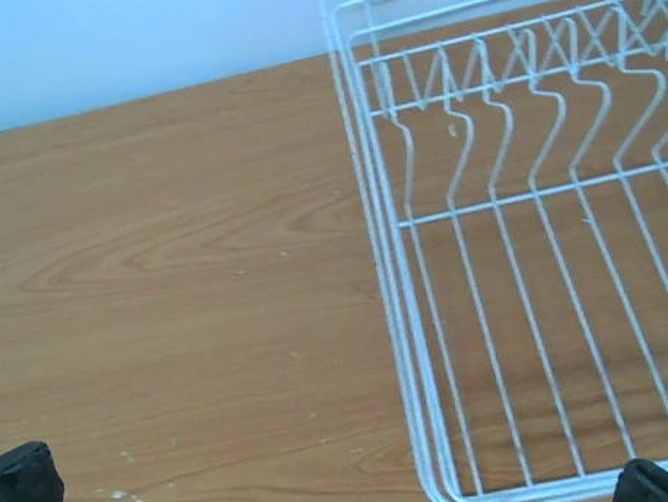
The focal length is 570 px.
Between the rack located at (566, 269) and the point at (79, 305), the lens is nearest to the rack located at (566, 269).
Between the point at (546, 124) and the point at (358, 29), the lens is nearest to the point at (546, 124).
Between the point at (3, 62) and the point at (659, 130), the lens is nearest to the point at (659, 130).
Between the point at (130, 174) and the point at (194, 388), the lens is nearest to the point at (194, 388).
